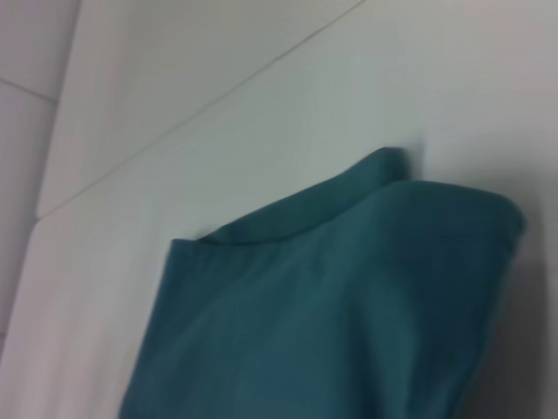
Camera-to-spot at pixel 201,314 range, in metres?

0.370 m

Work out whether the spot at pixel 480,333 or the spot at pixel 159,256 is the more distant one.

The spot at pixel 159,256

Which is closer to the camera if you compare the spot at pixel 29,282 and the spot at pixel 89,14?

The spot at pixel 29,282

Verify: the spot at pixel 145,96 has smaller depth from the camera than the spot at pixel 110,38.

Yes

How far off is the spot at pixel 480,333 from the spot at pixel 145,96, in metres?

0.508 m

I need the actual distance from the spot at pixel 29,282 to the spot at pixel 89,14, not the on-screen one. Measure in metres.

0.471 m

